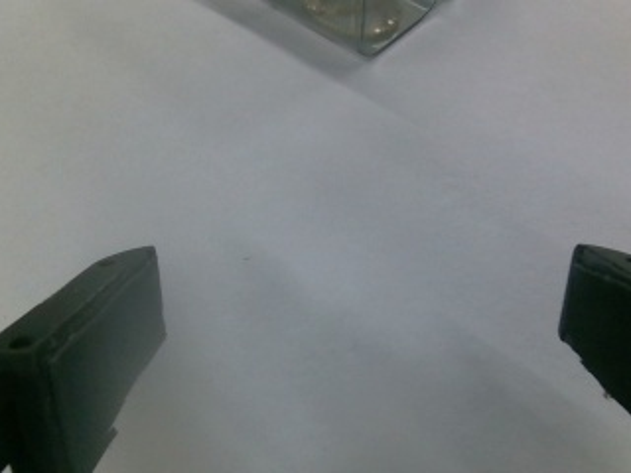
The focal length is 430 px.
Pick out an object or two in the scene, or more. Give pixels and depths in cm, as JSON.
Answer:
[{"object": "box", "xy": [369, 24], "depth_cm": 19.5}]

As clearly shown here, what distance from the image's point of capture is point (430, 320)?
0.130m

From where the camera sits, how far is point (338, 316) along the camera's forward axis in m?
0.132

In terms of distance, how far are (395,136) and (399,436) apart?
0.343ft

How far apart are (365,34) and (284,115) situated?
0.058 m

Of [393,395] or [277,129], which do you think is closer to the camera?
[393,395]

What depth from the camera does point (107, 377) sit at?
73 millimetres

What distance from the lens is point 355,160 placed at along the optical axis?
0.524 feet

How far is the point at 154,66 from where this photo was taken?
190mm

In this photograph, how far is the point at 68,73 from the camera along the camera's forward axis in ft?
0.624

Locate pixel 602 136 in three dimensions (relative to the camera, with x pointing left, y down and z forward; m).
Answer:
(-0.109, -0.038, 0.160)

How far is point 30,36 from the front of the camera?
204mm

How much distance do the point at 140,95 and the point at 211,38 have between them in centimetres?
4.4

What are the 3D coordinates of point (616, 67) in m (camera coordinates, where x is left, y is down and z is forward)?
(-0.127, -0.071, 0.177)

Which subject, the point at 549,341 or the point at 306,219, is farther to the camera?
the point at 306,219

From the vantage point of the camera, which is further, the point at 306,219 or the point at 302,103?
the point at 302,103

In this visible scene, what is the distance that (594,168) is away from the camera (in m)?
0.154

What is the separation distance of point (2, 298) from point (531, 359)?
0.166 m
